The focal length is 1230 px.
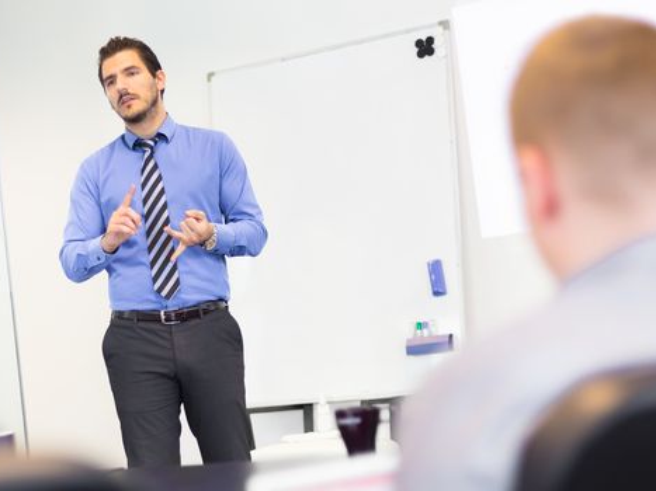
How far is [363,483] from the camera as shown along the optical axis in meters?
1.37

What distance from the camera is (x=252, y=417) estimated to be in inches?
209

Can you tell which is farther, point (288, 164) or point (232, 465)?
point (288, 164)

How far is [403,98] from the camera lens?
4907 mm

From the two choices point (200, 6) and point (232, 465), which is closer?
point (232, 465)

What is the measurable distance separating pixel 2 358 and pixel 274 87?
1.60 meters

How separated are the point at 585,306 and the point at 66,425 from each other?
5.24 metres

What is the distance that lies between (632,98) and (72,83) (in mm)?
5115

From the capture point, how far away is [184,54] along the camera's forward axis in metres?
5.57

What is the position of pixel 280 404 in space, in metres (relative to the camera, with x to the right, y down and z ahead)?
(-0.20, 0.67, 5.19)

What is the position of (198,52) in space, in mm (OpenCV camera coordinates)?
(-581, -869, 5529)

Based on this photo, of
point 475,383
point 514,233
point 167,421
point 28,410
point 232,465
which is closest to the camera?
point 475,383

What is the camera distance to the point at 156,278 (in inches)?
149

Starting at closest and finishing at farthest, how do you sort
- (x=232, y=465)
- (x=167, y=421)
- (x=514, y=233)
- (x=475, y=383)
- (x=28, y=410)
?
1. (x=475, y=383)
2. (x=232, y=465)
3. (x=167, y=421)
4. (x=514, y=233)
5. (x=28, y=410)

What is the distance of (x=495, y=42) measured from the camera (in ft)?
15.3

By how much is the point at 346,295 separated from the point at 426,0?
4.02ft

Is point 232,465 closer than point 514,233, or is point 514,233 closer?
point 232,465

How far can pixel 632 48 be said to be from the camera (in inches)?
42.2

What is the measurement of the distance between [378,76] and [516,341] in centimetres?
402

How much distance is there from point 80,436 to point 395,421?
1.96 metres

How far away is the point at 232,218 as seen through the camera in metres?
4.00

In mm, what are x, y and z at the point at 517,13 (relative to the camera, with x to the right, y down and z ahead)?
(696, -856, 4594)

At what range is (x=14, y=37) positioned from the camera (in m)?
6.09
